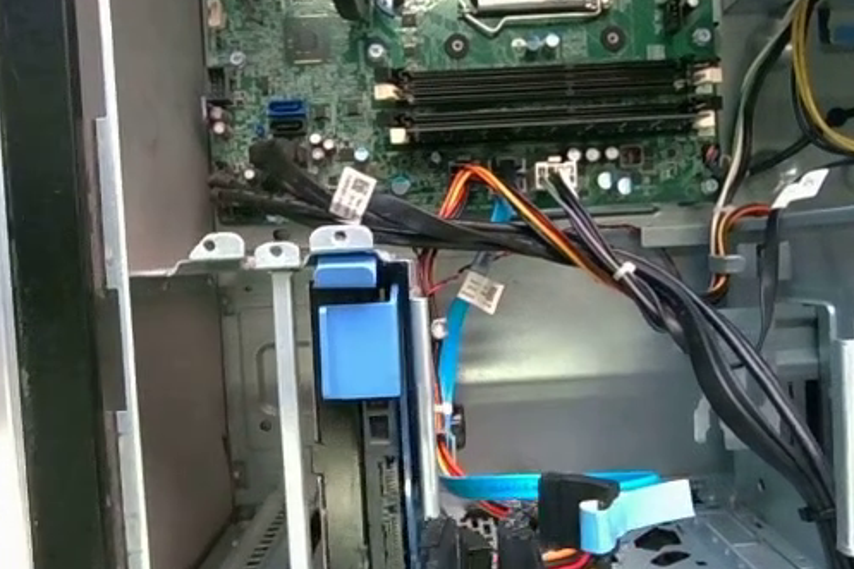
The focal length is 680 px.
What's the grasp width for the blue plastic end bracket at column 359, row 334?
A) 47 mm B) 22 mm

B

